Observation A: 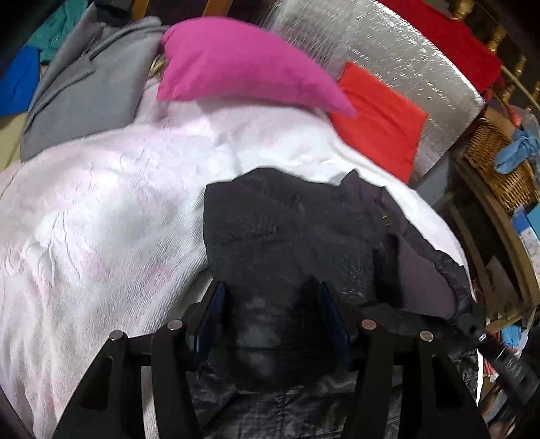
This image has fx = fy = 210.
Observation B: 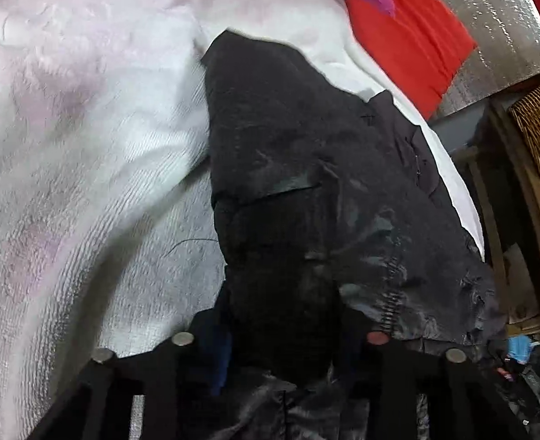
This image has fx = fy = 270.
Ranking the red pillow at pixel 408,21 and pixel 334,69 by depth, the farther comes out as the red pillow at pixel 408,21.
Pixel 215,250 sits 0.132 meters from the camera.
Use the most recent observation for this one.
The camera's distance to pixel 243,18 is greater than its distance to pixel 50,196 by 0.152 meters.
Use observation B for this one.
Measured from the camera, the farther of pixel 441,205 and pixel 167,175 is pixel 441,205.
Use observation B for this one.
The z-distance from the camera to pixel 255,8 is 0.241 meters.
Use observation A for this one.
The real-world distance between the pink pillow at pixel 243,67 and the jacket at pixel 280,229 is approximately 0.257 meters.
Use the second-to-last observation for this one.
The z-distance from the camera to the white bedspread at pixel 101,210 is 0.171 meters.
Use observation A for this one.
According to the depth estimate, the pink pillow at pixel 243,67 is 0.238 meters from the camera.
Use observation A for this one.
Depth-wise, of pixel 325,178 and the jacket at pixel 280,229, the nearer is the jacket at pixel 280,229.
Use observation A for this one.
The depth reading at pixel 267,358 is 0.103 meters.
